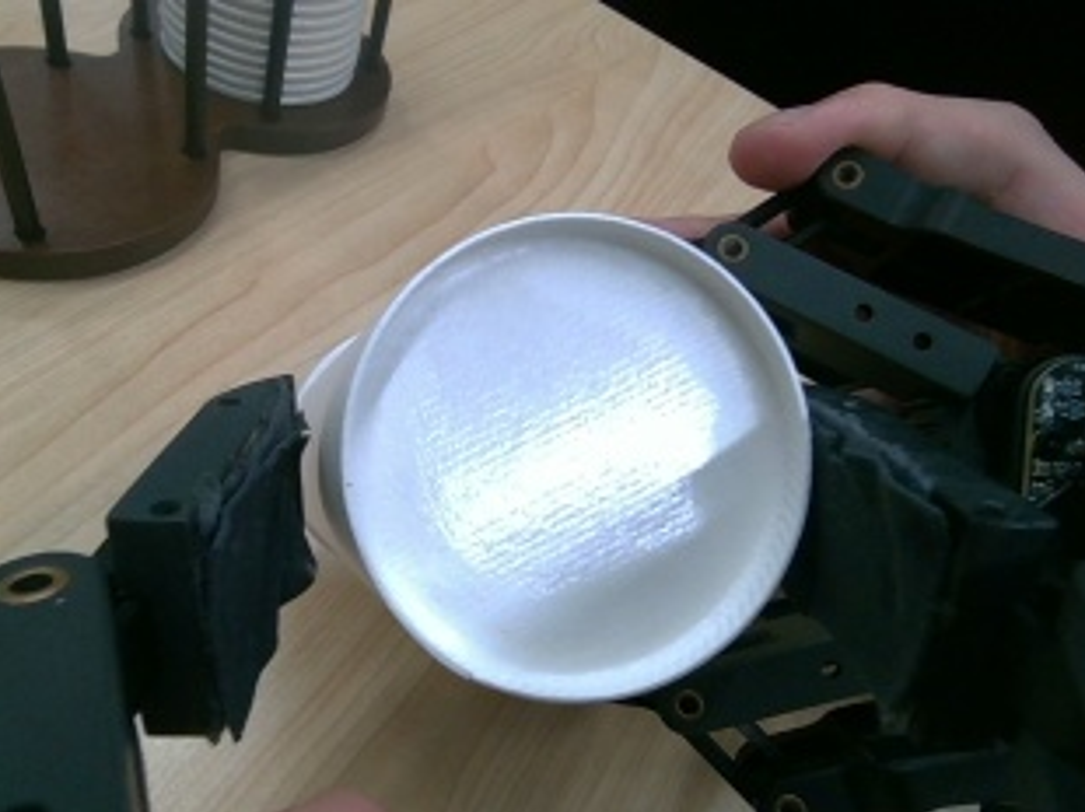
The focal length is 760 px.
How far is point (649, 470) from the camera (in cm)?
9.3
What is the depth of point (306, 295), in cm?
24.8
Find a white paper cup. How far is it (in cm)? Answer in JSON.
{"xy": [558, 460], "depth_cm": 9.4}
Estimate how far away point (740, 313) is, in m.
0.095
